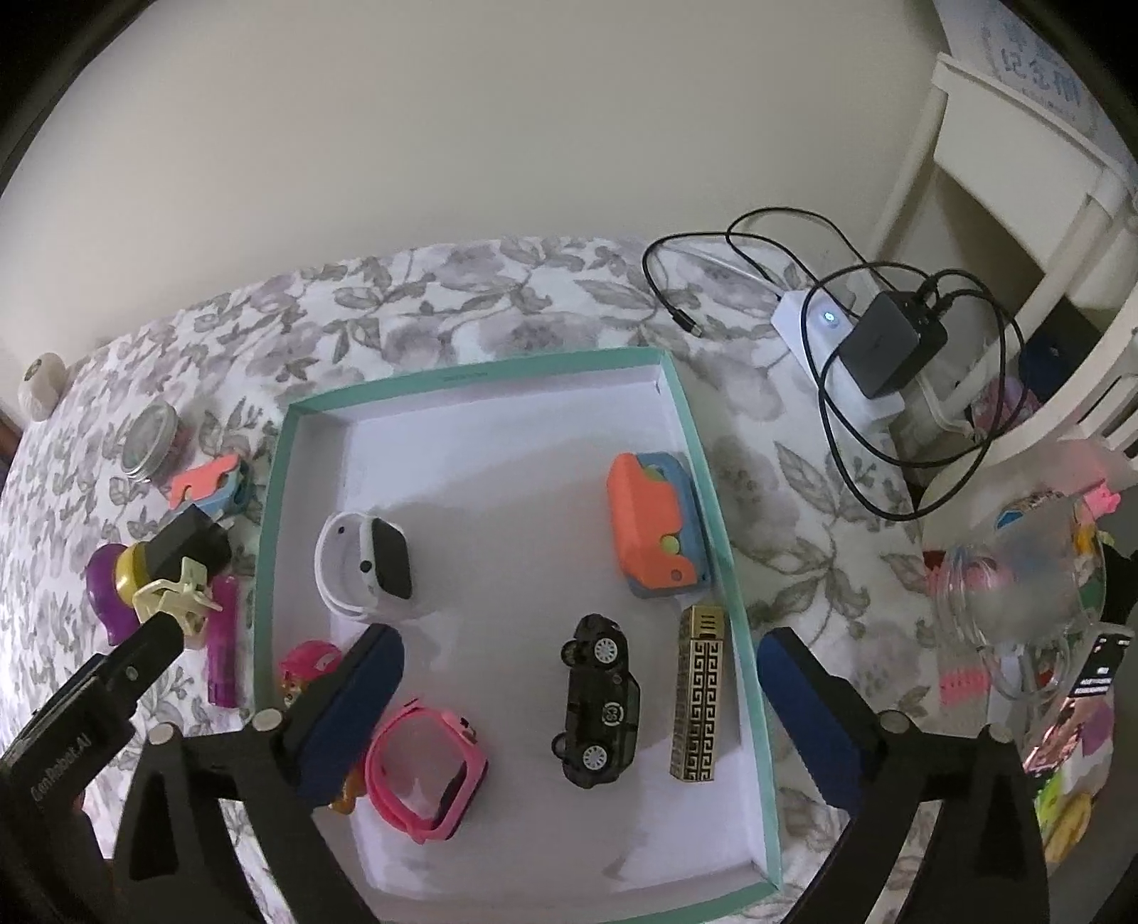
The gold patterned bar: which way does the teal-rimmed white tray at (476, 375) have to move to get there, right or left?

right

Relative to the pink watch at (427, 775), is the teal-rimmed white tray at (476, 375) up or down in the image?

up

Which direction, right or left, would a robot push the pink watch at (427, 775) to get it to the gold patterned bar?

right

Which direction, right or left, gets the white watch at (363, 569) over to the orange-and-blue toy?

right

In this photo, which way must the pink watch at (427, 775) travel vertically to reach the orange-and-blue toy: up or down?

up

